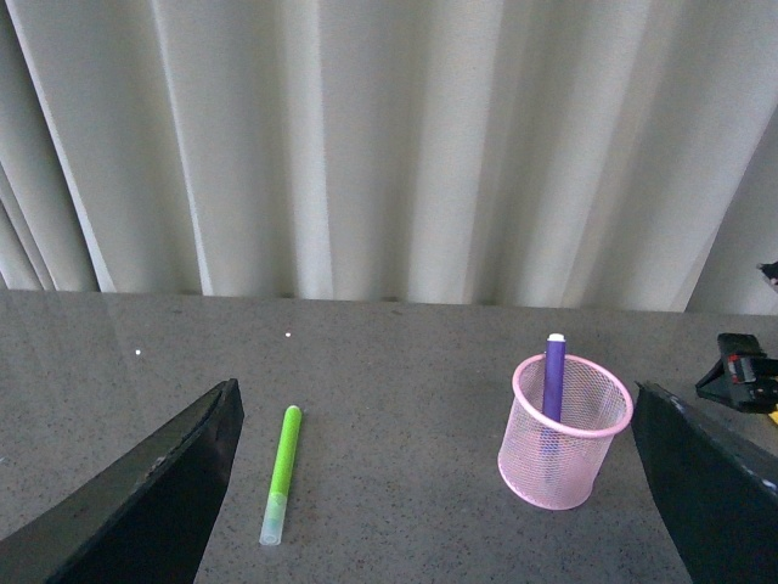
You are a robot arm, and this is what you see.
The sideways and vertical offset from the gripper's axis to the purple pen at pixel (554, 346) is 0.125 m to the right and 0.159 m down.
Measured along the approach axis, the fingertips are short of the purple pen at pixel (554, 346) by 0.242 m.
